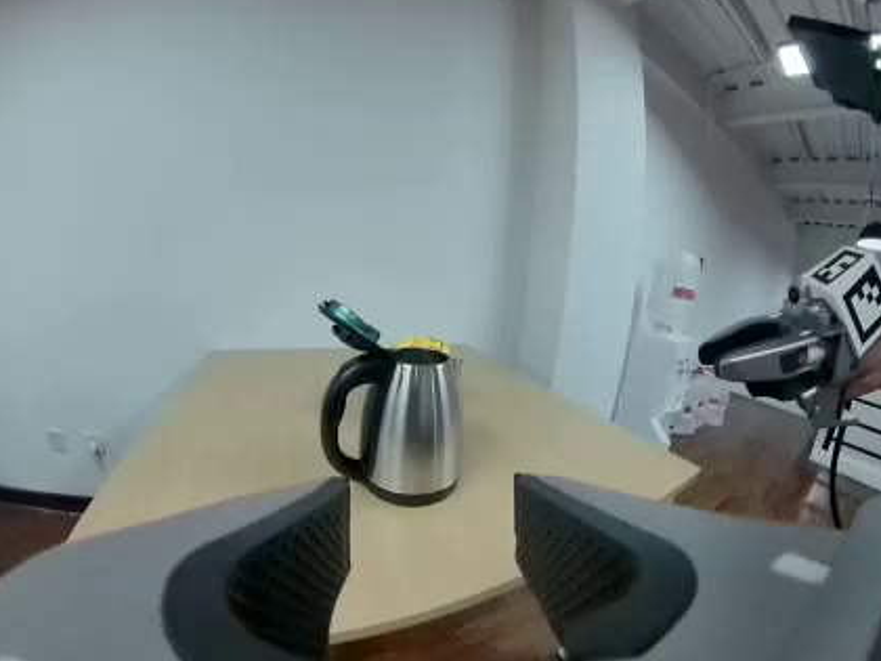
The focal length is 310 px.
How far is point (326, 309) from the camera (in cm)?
36.2
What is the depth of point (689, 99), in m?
1.93
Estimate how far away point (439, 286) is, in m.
1.33
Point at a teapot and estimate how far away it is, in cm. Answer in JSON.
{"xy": [401, 424], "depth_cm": 39.7}
